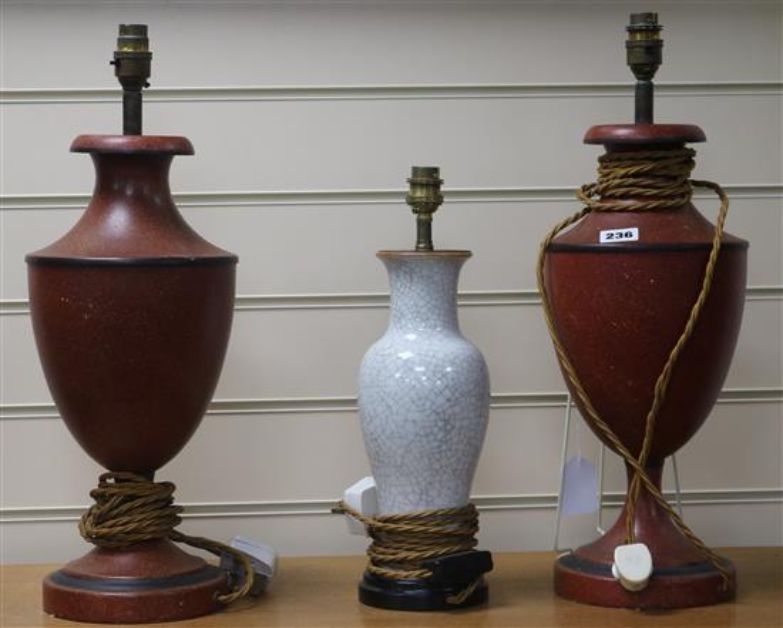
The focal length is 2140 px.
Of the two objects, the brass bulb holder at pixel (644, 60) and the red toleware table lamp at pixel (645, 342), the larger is the red toleware table lamp.
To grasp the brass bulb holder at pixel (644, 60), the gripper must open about 0.03 m.
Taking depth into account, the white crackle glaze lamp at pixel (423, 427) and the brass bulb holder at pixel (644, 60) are 0.42 m apart.
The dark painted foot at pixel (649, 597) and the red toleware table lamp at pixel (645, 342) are 0.24 m apart.
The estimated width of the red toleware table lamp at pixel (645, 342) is 0.17 m.
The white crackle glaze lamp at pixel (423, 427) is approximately 0.11 m in width.
